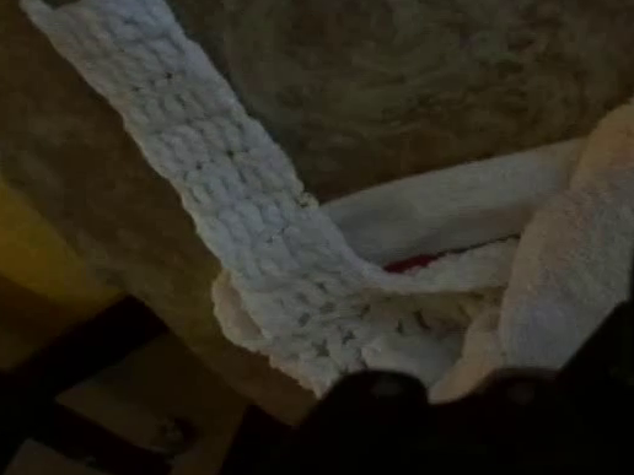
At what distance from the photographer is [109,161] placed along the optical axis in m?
0.326

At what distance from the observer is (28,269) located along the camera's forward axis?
5.156ft

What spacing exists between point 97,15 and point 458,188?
110mm

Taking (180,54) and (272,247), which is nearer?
(180,54)

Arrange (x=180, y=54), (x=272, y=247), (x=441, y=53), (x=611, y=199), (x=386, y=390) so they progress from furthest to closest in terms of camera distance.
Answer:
(x=272, y=247), (x=180, y=54), (x=441, y=53), (x=611, y=199), (x=386, y=390)

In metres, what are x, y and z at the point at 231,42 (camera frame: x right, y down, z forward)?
(-0.023, -0.054, 0.261)

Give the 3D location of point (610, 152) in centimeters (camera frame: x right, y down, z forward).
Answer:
(7.2, -2.1, 21.5)

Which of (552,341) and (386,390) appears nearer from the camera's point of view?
(386,390)

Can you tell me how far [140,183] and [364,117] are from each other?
0.320 feet

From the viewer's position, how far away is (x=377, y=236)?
0.293 metres

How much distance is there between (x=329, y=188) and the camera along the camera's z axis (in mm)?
296

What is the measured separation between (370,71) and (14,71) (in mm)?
119

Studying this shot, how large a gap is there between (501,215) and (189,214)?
104 millimetres

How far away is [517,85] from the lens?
0.783 feet

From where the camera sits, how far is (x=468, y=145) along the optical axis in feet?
0.859

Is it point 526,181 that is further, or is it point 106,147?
point 106,147

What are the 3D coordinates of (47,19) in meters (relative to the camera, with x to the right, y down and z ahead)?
(-0.072, -0.060, 0.269)

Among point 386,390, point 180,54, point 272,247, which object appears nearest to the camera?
point 386,390

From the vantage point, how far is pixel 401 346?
0.308 m

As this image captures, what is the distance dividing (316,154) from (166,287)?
0.394ft

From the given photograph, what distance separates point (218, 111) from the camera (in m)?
0.279

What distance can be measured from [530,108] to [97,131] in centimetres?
14.7

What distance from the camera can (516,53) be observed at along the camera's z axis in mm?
230
